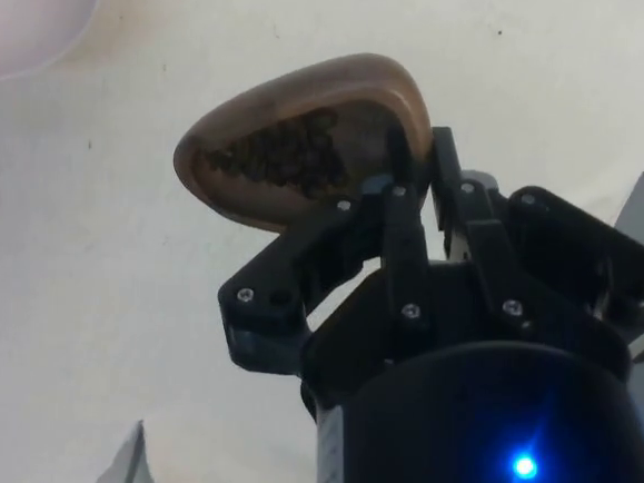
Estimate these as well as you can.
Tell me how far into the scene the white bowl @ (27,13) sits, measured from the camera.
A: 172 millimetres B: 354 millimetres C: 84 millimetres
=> B: 354 millimetres
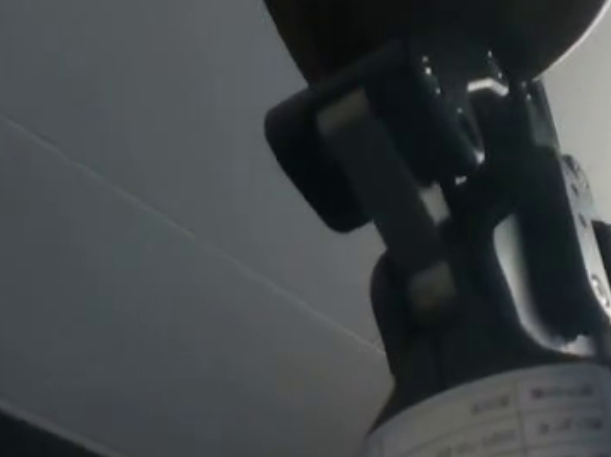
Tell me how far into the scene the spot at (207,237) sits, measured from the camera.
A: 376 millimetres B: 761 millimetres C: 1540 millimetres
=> C: 1540 millimetres
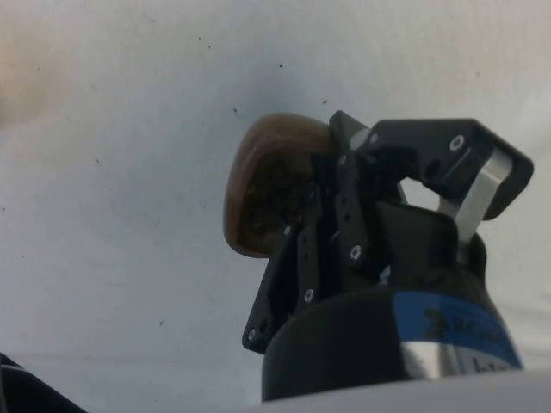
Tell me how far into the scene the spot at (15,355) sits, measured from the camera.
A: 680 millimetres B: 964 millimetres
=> A: 680 millimetres
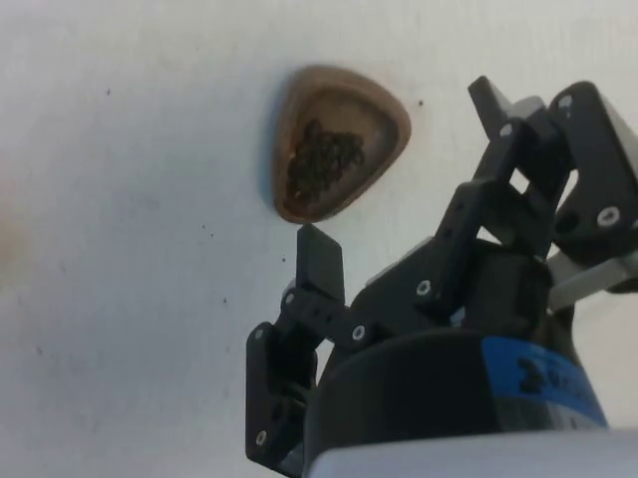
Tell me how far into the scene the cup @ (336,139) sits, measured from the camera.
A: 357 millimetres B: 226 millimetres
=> A: 357 millimetres
